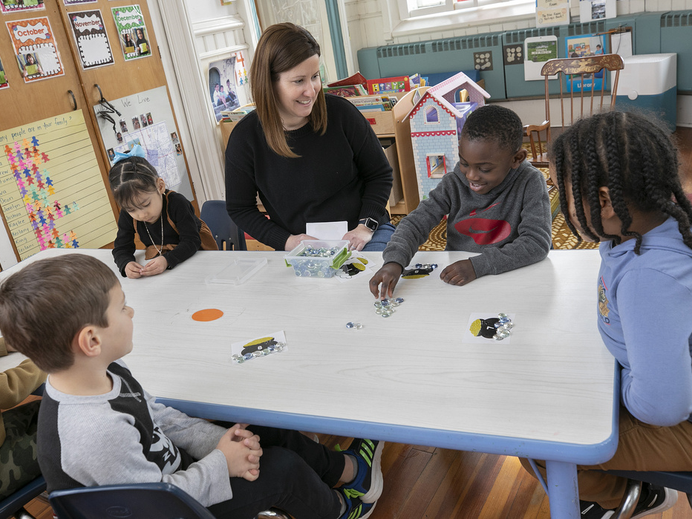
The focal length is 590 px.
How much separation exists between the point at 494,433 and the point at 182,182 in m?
3.62

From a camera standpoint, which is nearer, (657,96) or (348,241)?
(348,241)

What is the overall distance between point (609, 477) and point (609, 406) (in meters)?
0.31

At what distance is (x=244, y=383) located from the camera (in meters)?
1.18

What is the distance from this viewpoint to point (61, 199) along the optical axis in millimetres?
3303

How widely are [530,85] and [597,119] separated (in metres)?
4.23

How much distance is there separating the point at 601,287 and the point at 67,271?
37.8 inches

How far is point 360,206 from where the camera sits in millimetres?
2175

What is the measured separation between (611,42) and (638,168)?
4.12m

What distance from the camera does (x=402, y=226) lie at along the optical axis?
5.37 ft

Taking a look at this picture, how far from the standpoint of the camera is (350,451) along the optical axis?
1.57m

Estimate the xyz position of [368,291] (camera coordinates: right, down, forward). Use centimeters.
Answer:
(6, 8, 149)

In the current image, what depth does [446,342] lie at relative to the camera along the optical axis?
1195 millimetres

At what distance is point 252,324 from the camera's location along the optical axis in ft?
4.65

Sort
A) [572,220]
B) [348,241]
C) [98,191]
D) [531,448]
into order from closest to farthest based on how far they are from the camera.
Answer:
[531,448]
[572,220]
[348,241]
[98,191]

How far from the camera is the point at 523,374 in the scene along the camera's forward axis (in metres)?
1.05

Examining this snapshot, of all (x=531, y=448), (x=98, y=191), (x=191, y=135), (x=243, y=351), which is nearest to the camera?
(x=531, y=448)

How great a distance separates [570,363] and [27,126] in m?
3.05

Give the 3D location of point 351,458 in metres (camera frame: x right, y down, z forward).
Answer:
(0.01, 0.52, 1.55)

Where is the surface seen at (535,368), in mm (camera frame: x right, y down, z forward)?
(343, 198, 1063)

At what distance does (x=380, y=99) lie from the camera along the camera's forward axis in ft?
11.7

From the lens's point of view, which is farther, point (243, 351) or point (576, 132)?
point (243, 351)

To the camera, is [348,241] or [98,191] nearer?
[348,241]
